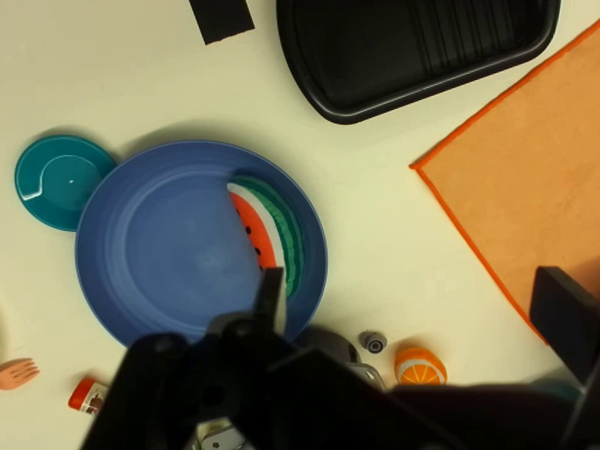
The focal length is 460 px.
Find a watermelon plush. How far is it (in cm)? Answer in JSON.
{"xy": [264, 210], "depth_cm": 43.0}
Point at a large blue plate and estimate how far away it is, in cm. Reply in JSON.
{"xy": [167, 258], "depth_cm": 49.3}
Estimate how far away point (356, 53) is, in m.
0.445
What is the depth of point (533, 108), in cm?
46.9
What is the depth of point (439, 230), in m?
0.504
